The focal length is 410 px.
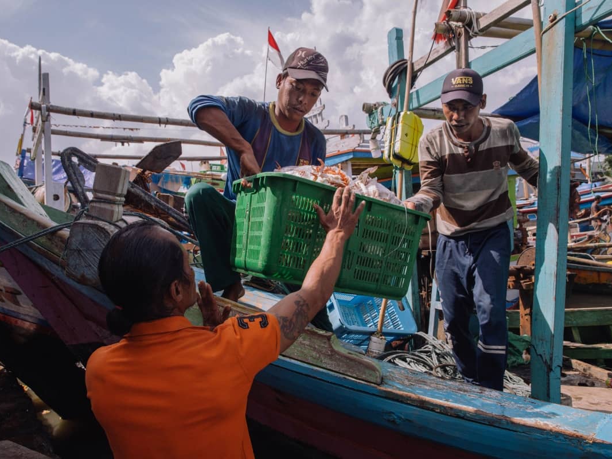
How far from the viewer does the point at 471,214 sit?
9.56 ft

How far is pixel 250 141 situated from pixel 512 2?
237 cm

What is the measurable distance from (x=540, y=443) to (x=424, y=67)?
3.88 metres

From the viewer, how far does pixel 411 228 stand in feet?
7.28

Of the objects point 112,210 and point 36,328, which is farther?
point 36,328

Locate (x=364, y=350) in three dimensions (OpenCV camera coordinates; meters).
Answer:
(0.63, 1.29, 4.42)

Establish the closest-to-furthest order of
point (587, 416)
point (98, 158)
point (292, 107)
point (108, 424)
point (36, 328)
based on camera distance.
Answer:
point (108, 424), point (587, 416), point (292, 107), point (36, 328), point (98, 158)

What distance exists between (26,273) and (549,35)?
395 centimetres

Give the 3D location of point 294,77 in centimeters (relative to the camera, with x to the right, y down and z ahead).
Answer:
(-7, -89, 241)

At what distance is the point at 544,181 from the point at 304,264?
1969mm

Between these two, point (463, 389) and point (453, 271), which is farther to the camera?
point (453, 271)

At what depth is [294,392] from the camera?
2.16 metres

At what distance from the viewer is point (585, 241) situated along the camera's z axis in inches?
532

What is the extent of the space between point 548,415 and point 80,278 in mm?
2326

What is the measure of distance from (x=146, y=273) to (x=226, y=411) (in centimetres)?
49

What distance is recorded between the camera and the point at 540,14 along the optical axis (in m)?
2.97

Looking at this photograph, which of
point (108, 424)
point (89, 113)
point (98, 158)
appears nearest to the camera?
point (108, 424)

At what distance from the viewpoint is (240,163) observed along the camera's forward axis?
244 centimetres

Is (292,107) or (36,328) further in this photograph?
(36,328)

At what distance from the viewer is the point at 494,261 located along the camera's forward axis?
2.80 m

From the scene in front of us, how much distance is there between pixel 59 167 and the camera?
14.6 metres

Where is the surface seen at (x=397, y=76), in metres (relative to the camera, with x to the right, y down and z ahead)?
(1.09, -1.84, 4.97)

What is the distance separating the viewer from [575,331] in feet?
19.4
